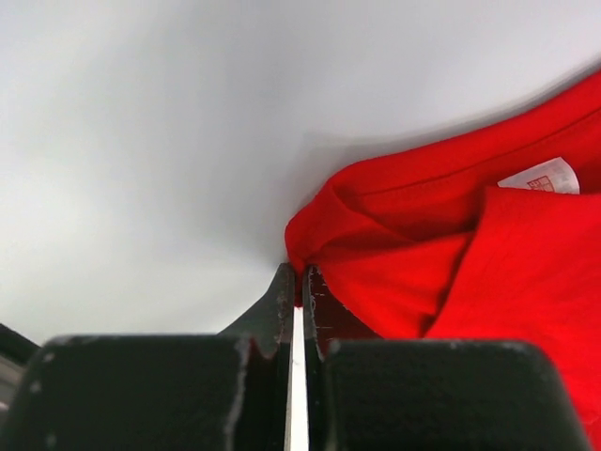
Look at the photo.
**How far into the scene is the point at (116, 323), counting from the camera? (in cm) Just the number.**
15.9

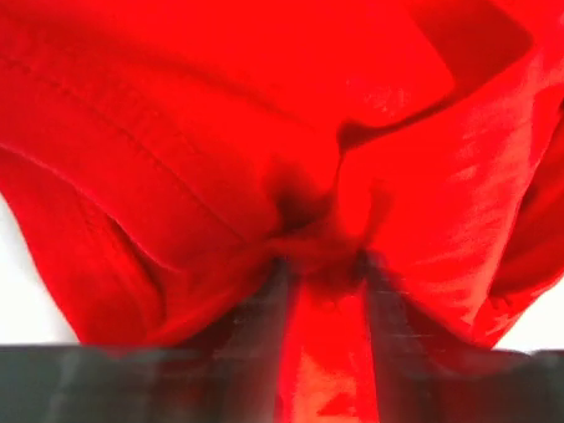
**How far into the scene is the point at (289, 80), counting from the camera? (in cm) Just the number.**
11.4

